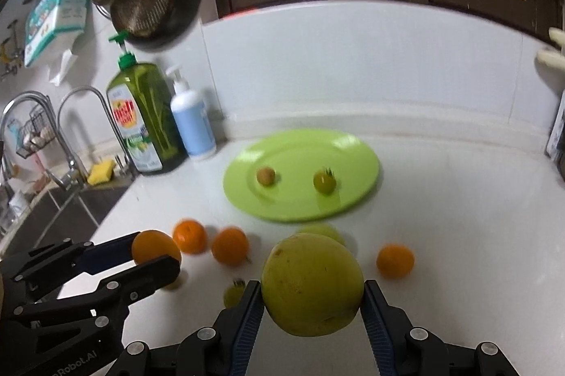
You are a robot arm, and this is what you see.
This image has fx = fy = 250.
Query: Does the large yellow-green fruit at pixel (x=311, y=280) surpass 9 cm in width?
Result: no
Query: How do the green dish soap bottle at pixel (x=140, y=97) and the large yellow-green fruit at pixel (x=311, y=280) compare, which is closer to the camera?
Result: the large yellow-green fruit
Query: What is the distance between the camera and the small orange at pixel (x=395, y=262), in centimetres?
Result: approx. 21.6 cm
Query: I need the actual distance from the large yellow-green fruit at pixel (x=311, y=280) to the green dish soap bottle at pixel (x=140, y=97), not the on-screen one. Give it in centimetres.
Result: approx. 42.3 cm
